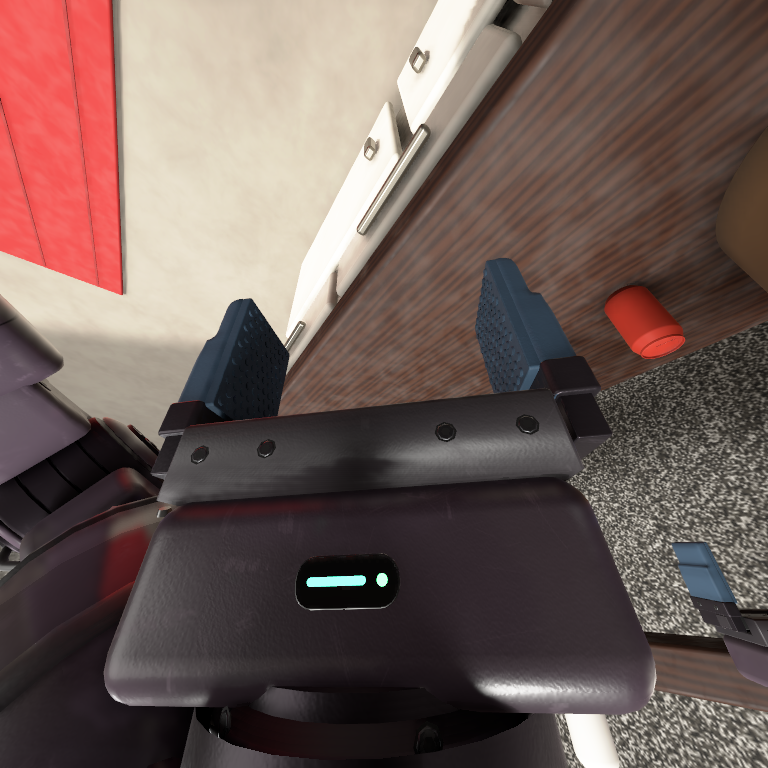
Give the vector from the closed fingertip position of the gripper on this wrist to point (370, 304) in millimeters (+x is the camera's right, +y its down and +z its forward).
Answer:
(-17, -101, 339)

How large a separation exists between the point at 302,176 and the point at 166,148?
1.542 ft

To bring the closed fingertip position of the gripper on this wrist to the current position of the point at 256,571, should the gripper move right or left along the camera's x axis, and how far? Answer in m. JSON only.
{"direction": "left", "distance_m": 0.019}

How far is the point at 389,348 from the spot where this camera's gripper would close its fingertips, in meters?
0.432

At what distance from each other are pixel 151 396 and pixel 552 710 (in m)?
2.969

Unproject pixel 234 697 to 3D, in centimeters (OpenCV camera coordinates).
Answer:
(-2.4, 5.1, 4.6)

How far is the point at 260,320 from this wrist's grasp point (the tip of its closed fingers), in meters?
0.049

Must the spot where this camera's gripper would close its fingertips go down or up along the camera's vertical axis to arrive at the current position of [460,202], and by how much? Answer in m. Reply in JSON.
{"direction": "up", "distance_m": 0.191}

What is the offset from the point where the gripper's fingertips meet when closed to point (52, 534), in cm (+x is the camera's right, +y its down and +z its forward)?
(-19.5, 12.3, 4.2)

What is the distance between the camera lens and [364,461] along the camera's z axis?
6.3 cm

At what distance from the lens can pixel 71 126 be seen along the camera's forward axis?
0.930 m

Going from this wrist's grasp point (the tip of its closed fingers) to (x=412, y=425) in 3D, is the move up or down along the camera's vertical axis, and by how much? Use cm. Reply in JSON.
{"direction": "down", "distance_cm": 4.1}

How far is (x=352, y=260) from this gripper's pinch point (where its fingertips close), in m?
0.522

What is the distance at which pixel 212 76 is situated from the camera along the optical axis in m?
0.861

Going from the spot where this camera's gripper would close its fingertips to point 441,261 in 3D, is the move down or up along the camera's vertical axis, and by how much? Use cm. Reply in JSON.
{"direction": "up", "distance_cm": 14.6}

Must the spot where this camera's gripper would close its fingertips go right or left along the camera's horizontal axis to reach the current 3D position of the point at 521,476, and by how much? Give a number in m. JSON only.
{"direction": "right", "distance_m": 0.034}

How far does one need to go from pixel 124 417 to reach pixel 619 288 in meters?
3.502

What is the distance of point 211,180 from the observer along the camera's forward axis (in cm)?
108.2

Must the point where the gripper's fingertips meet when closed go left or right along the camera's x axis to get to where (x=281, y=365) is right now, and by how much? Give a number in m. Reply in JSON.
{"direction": "left", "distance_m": 0.045}

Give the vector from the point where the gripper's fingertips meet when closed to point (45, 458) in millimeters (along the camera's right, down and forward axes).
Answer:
(-250, 88, 84)
